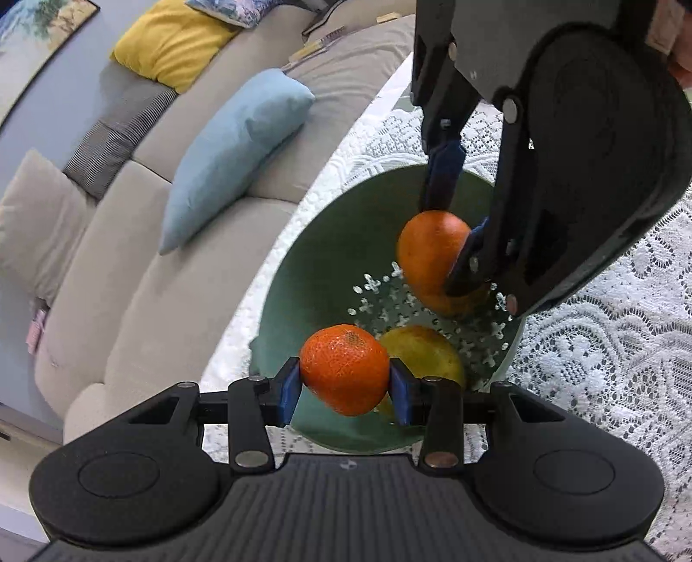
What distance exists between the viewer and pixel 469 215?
0.206 metres

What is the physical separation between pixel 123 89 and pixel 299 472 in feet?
4.639

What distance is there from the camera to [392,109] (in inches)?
16.97

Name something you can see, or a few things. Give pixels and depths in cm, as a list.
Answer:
- tangerine [344,368]: 13.1 cm
- green colander [311,259]: 26.7 cm

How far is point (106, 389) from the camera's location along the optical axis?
727 mm

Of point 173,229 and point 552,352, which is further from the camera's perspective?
point 173,229

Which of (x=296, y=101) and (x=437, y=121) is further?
(x=296, y=101)

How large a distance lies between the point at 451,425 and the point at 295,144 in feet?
1.964

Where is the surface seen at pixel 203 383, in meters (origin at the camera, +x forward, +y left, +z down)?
(0.404, 0.200, 0.132)

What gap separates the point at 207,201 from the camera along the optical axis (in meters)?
0.577

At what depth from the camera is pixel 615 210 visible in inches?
1.76

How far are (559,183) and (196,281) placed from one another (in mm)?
588

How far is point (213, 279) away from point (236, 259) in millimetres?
58

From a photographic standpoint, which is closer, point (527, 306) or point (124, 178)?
point (527, 306)

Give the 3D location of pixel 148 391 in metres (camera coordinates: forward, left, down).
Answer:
(0.504, 0.376, 0.194)

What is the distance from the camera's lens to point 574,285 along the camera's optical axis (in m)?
0.070

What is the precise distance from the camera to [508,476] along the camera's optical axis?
48mm

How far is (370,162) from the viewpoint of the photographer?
0.394m
